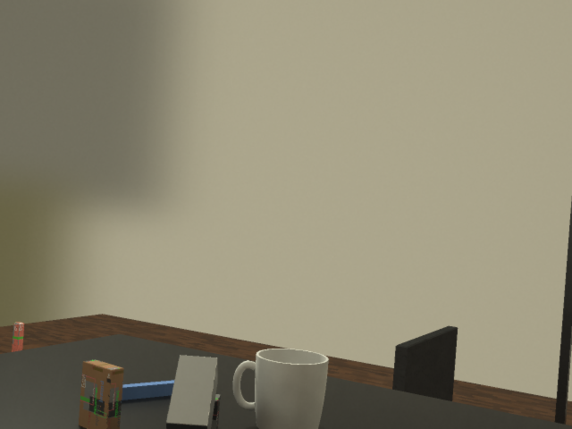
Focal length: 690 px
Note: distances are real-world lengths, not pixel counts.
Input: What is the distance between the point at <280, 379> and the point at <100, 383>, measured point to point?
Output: 0.218 metres
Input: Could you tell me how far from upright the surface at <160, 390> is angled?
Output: 0 deg
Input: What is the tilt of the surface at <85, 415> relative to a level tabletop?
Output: 90 deg
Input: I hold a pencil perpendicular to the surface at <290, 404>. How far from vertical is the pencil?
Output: 85 deg
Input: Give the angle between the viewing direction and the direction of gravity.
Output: 90 deg
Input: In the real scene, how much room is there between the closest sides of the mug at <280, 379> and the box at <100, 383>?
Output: 0.149 metres
